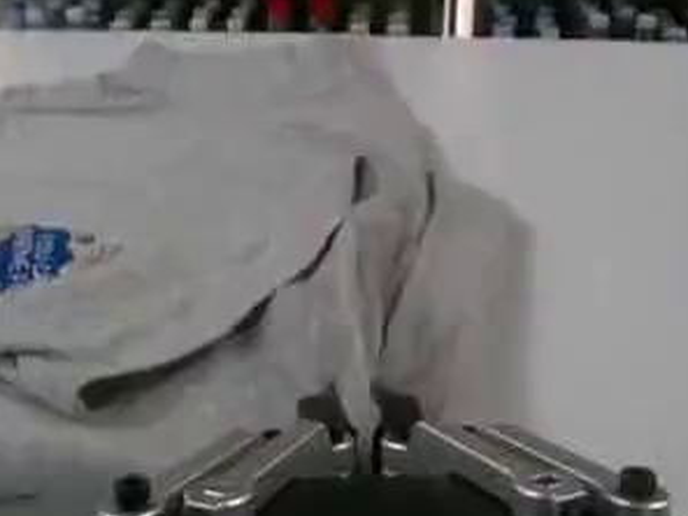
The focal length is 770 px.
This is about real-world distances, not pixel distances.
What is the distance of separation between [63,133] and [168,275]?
0.178 m

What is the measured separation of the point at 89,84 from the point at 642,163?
13.76 inches

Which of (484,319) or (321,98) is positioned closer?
(484,319)

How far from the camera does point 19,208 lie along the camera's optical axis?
0.359 meters

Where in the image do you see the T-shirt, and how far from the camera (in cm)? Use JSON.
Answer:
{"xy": [56, 307], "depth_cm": 28.6}

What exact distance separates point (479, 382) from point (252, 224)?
0.122 metres

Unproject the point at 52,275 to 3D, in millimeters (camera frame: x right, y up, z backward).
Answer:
(-117, -7, -308)

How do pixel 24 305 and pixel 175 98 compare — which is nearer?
pixel 24 305

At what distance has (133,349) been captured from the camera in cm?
25.5

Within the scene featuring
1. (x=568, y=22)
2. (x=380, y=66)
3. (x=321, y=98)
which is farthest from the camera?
(x=568, y=22)

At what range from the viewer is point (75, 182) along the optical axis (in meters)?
0.384

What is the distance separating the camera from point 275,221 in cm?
33.4

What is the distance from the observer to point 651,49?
1.914ft

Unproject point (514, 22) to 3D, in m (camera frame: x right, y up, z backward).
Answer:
(0.303, 0.418, -1.362)

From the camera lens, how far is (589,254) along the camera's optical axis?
34.4 centimetres

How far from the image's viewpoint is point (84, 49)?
58.9cm

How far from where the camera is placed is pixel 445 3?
1222mm

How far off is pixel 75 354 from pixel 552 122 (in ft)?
1.051
